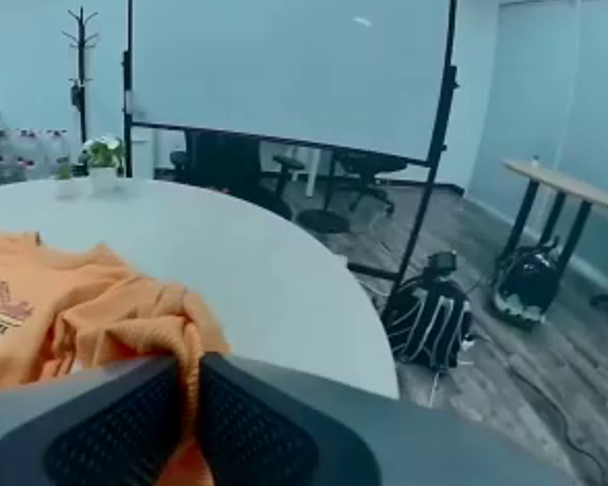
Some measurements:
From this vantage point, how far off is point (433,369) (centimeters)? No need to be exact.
139 centimeters.
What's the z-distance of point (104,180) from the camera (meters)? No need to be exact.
0.63 meters.
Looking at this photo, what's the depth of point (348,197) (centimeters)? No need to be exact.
322 centimeters.
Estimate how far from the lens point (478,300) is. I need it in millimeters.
2035 millimeters.
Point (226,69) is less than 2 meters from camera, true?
Yes.
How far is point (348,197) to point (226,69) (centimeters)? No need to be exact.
234 centimeters.
